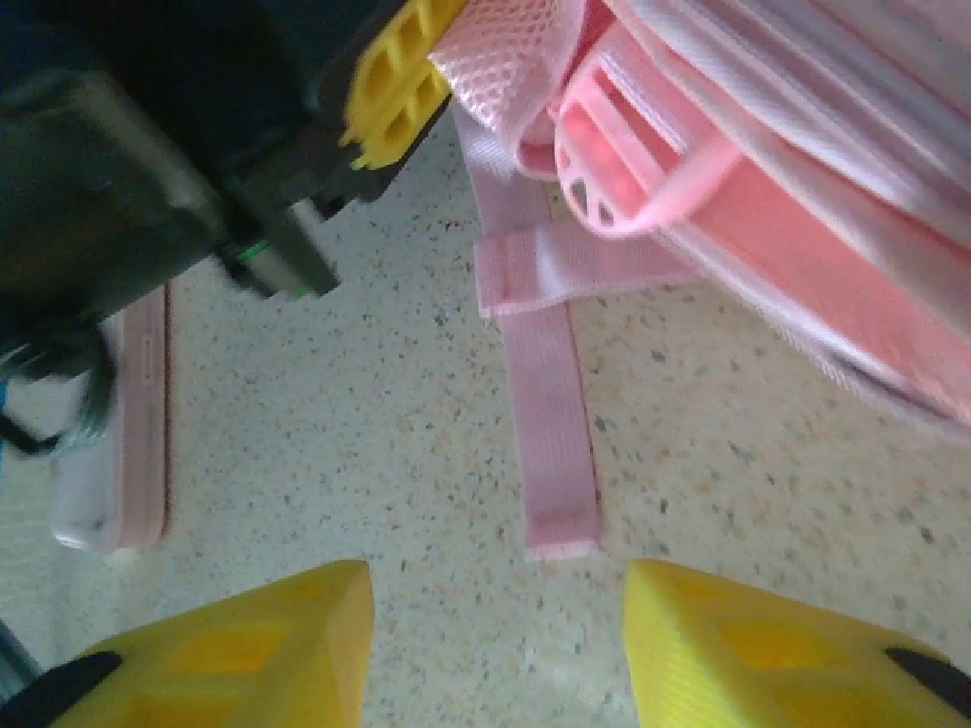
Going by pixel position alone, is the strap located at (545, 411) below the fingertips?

no

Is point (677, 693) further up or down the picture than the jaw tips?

down

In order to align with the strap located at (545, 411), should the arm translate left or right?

right

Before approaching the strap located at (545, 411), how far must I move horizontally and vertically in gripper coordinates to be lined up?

right by 0.6 in, down by 0.9 in

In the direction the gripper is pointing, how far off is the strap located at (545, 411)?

3.8 in

